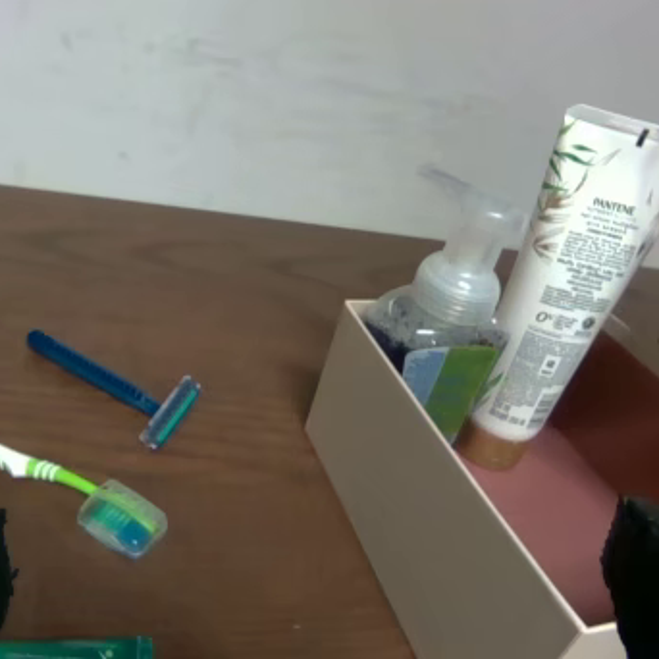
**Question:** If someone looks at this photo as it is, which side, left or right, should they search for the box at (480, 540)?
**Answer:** Right

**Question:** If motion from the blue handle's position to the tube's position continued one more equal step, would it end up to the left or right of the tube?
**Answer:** Right

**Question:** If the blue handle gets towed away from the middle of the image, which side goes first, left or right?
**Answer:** Left

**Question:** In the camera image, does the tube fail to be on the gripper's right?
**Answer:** No

